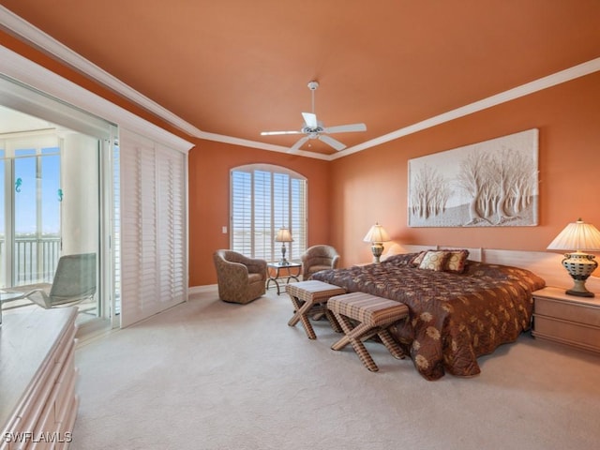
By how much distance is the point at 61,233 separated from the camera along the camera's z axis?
3.27 m

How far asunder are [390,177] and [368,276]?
254 cm

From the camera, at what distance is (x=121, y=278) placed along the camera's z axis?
3400 mm

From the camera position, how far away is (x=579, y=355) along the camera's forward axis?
104 inches

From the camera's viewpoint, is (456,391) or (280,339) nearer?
(456,391)

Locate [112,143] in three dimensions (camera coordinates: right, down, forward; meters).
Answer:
(-2.27, -0.98, 3.46)

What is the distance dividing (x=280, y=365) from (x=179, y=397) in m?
0.84

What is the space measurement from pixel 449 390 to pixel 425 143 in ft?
12.5

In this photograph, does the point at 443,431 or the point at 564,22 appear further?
the point at 564,22

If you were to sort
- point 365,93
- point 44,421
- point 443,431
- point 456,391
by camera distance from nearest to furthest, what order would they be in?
point 44,421 < point 443,431 < point 456,391 < point 365,93

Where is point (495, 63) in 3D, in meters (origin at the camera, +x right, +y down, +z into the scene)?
(2.08, -1.72, 3.03)

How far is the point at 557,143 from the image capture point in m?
3.32

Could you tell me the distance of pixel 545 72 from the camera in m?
3.24

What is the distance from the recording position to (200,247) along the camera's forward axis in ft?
17.3

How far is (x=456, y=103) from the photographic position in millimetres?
4023

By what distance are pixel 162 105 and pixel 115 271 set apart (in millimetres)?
2410

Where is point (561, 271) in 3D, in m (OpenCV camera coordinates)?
(2.97, 0.53, 3.24)

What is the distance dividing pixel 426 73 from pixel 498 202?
6.33 feet

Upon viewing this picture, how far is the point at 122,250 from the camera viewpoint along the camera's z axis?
342cm

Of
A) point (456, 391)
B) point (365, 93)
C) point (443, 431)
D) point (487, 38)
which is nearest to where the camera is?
point (443, 431)

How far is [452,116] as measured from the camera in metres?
4.30

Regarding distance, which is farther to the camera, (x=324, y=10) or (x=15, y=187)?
(x=15, y=187)

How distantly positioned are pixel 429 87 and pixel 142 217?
13.2ft
